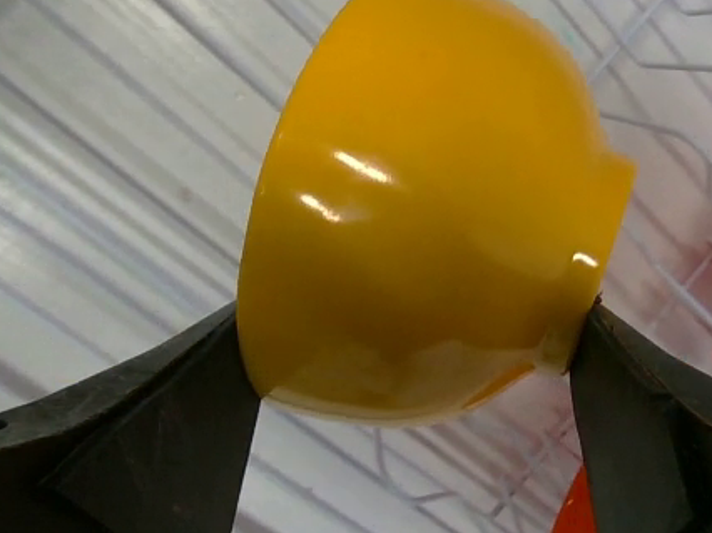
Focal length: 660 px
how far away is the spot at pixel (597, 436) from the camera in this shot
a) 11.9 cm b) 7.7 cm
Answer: a)
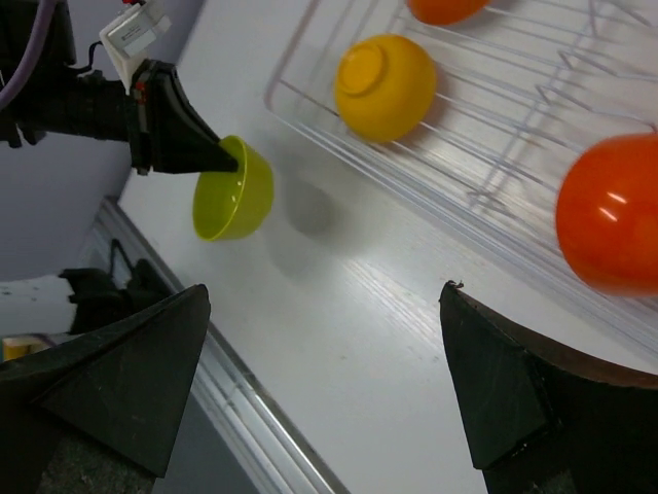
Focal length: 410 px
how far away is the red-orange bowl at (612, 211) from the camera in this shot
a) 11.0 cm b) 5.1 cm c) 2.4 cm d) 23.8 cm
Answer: d)
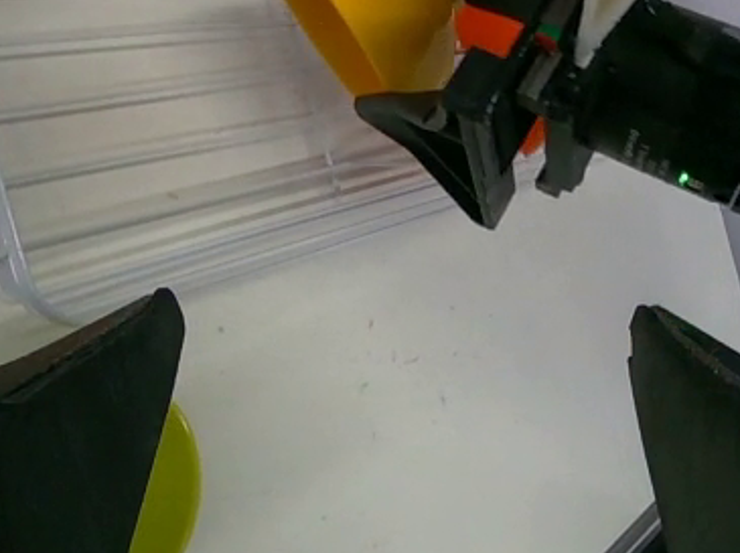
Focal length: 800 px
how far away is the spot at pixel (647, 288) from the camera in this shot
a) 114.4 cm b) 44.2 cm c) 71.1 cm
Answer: c)
